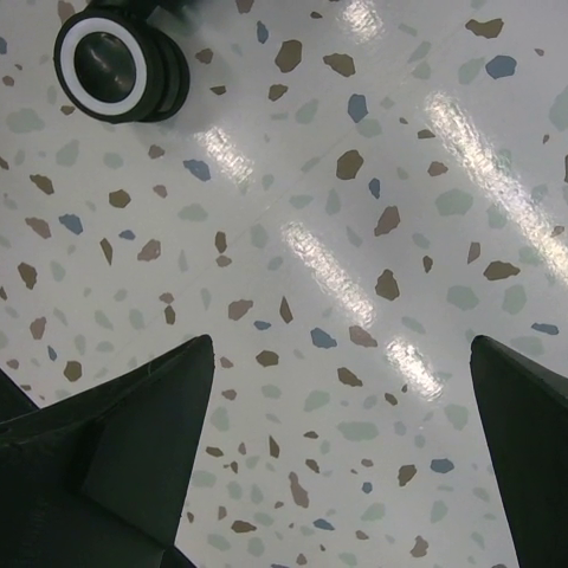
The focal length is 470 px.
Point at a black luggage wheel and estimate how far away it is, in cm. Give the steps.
Pixel: (118, 58)
Edges: (55, 61), (186, 61)
Apparent span = 186 - 55 = 131 px
Real span ≈ 6.8 cm
Distance from the camera = focal length · real span / apparent span = 470 · 6.8 / 131 = 24.4 cm
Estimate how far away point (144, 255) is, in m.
0.316
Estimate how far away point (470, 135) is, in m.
0.264
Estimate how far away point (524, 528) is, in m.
0.105
